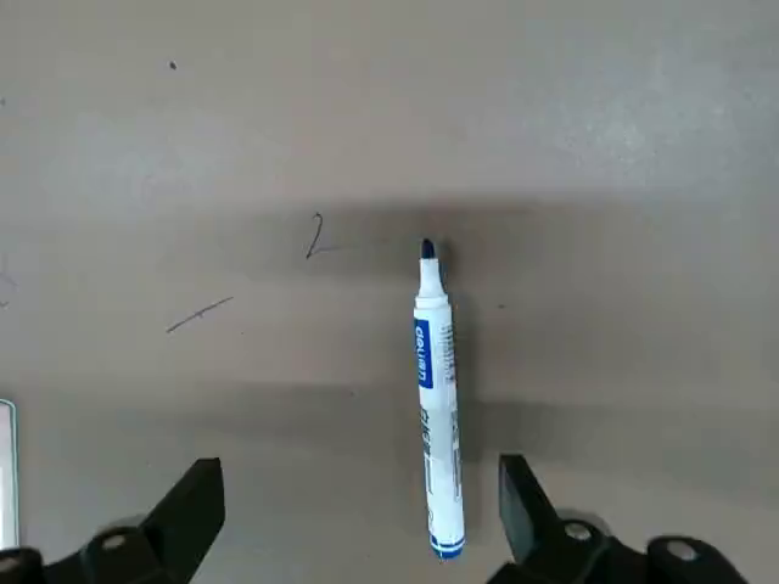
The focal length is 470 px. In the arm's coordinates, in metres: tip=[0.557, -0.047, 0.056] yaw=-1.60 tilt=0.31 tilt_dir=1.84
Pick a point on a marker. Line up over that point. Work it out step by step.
Marker: at (438, 426)
Where the gripper would land: (406, 395)
Offset right in the picture ≈ 0.019 m
Offset up in the picture ≈ 0.001 m
Picture right, in the arm's axes = (cos(yaw), sin(yaw)) = (cos(-1.60), sin(-1.60)) = (-0.029, -1.000)
Picture up, in the arm's axes = (-sin(yaw), cos(yaw)) = (1.000, -0.029)
Move = offset right · picture right + offset up · picture up = 0.019 · (-0.029, -1.000) + 0.001 · (1.000, -0.029) = (0.000, -0.019) m
New position = tip + move = (0.557, -0.047) + (0.000, -0.019) = (0.557, -0.066) m
Distance to move = √(0.000² + (-0.019)²) = 0.019 m
Lined up already (within 0.02 m)? 0.019 < 0.02, so yes
